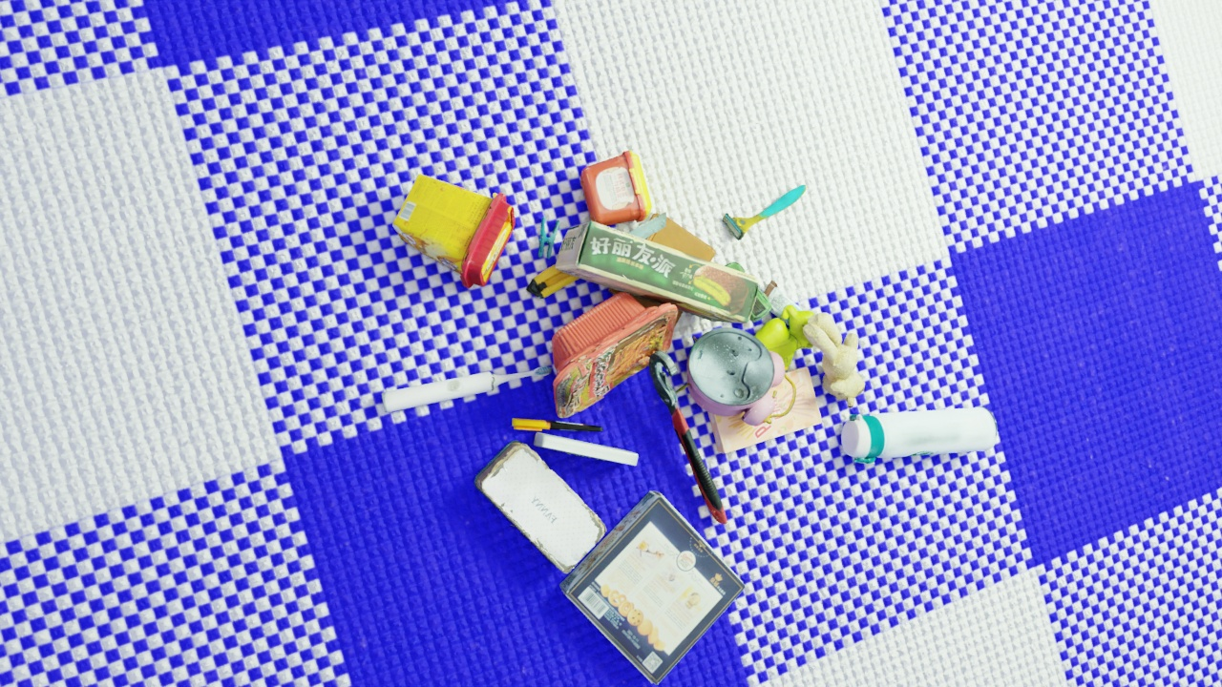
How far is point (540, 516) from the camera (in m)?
1.105
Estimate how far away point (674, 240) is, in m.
1.190
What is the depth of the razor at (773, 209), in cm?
124.9
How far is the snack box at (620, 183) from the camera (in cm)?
116.8
